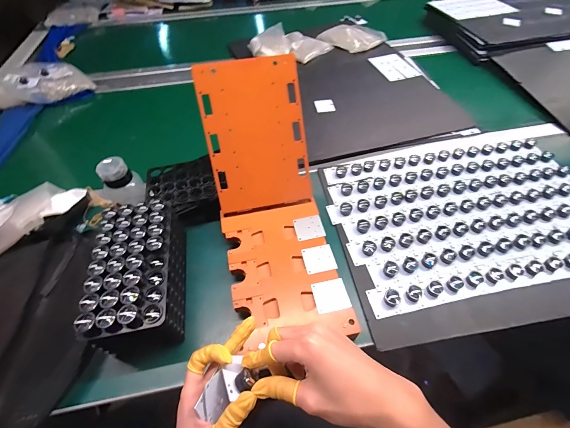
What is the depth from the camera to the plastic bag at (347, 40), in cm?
95.0
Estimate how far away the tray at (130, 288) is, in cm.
41.3
